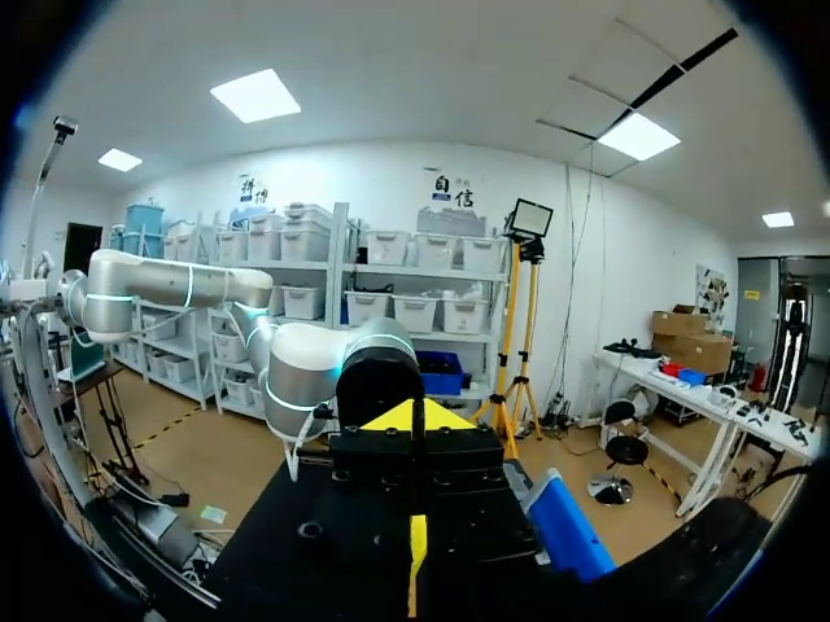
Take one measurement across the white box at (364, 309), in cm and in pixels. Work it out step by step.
Real span: about 25.9 cm
Endpoints: (348, 309), (387, 309)
Apparent span = 387 - 348 = 39 px
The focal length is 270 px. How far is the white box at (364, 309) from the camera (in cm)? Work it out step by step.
Distance = focal length * real span / apparent span = 270 * 25.9 / 39 = 179.3 cm
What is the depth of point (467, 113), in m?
1.75
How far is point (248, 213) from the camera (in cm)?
227.6
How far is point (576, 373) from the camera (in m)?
2.38
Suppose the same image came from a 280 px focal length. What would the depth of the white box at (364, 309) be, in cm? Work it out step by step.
Distance = focal length * real span / apparent span = 280 * 25.9 / 39 = 185.9 cm
